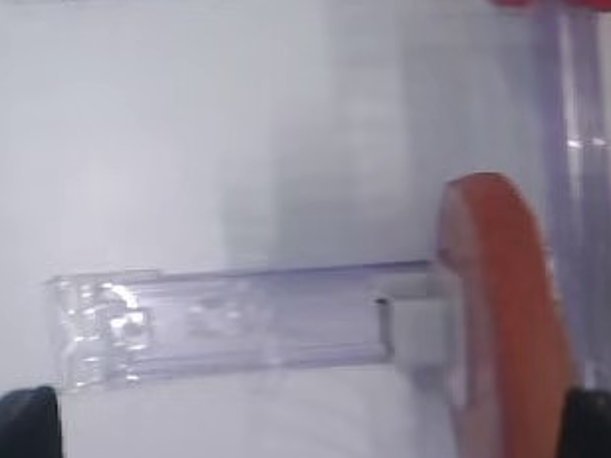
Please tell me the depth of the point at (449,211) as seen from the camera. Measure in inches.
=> About 10.9 inches.
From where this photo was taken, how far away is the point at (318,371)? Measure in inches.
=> Its depth is about 12.9 inches.
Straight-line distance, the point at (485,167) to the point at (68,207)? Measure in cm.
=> Just about 13.8 centimeters.
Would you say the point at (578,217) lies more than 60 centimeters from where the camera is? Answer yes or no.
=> No.
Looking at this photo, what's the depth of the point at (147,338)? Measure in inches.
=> The point at (147,338) sits about 12.8 inches away.
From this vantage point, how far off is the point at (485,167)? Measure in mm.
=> I'd estimate 323 millimeters.
